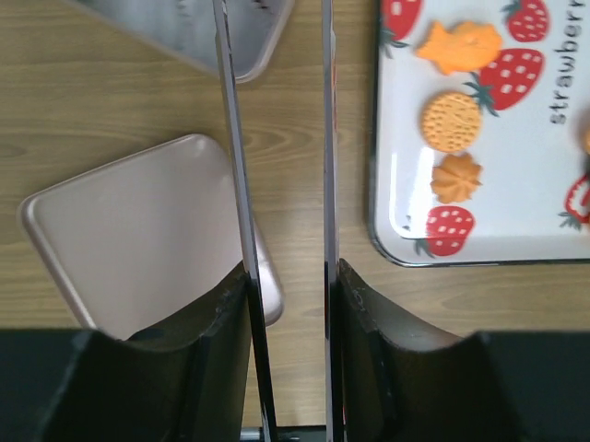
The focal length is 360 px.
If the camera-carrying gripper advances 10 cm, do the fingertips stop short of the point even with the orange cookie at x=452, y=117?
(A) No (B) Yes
B
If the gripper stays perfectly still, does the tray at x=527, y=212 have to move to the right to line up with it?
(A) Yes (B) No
B
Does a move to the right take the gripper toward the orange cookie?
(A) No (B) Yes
B
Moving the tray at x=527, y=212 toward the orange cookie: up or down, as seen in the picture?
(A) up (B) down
A
